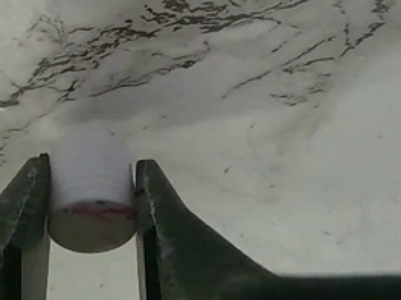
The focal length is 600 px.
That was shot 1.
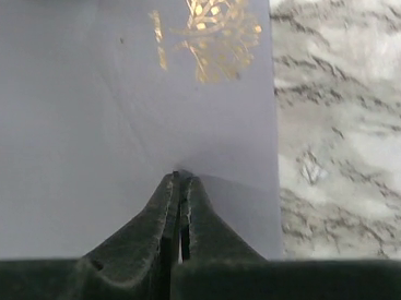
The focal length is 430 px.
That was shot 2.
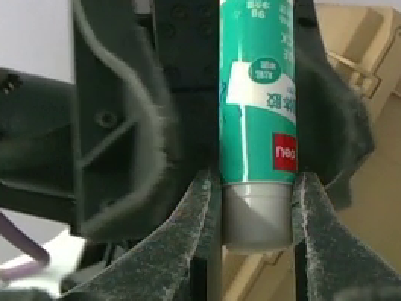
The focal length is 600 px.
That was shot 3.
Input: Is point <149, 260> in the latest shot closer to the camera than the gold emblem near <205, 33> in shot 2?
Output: Yep
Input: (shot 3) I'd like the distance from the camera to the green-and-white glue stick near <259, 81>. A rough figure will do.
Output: Approximately 140 mm
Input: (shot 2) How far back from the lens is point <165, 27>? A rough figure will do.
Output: Approximately 140 mm
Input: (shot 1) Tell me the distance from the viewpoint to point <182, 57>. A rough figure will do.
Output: Approximately 150 mm
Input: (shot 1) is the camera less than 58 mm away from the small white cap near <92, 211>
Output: Nope
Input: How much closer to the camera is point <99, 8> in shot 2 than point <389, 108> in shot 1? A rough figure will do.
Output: 24 mm
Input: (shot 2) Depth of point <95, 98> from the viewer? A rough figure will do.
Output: Approximately 148 mm
